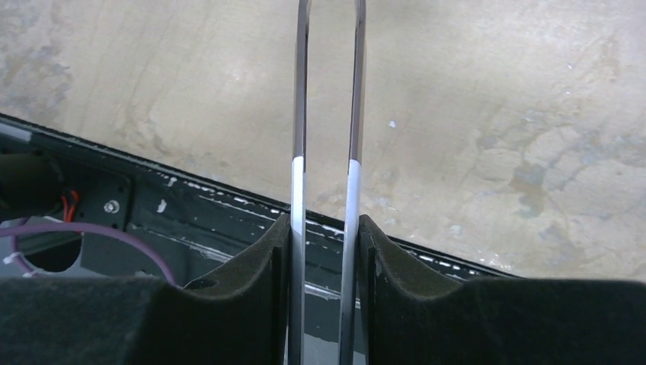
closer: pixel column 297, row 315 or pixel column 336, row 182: Pixel column 297, row 315.
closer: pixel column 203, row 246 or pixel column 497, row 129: Pixel column 497, row 129.
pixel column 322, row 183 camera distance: 30.5 cm.
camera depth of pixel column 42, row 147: 34.5 cm.
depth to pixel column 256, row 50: 29.7 cm.
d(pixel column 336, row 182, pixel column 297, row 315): 19.1 cm.
